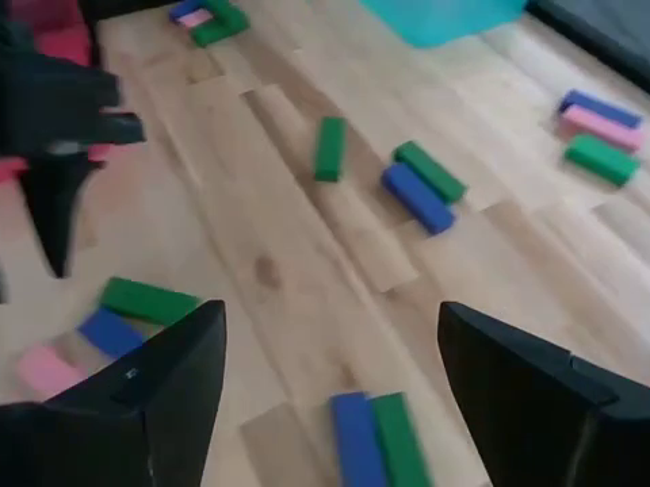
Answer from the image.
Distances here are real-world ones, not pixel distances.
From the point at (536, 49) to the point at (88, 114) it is 21.2 inches.
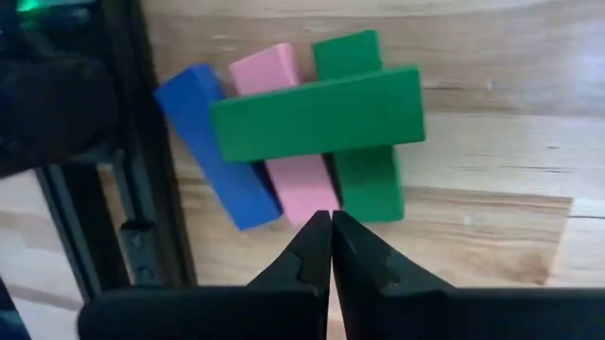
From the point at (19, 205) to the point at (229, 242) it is 6.3 inches.
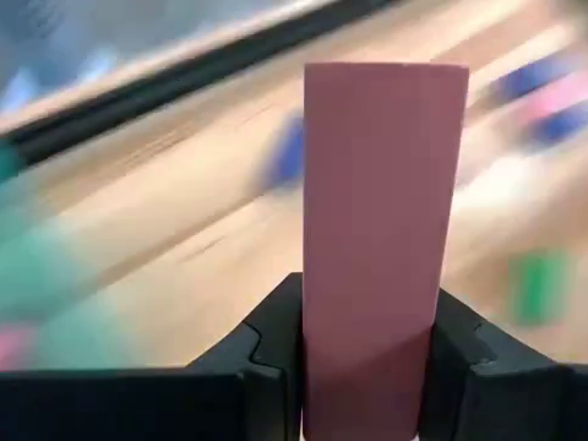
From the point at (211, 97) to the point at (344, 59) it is 4.9 inches.
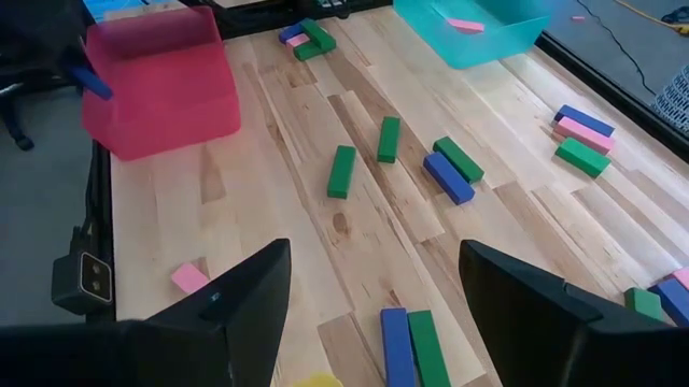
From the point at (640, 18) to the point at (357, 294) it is 123.6 inches.
